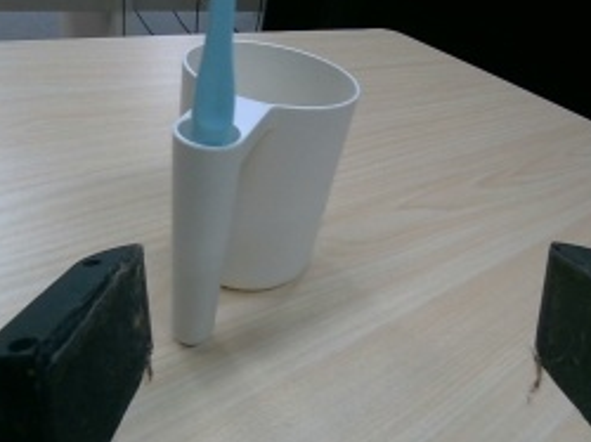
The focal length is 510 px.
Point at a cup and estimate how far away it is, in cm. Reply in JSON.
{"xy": [254, 183], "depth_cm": 20.6}
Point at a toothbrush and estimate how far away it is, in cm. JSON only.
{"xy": [211, 117], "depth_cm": 14.8}
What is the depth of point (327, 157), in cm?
21.4
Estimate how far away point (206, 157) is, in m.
0.154
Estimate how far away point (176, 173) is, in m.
0.162
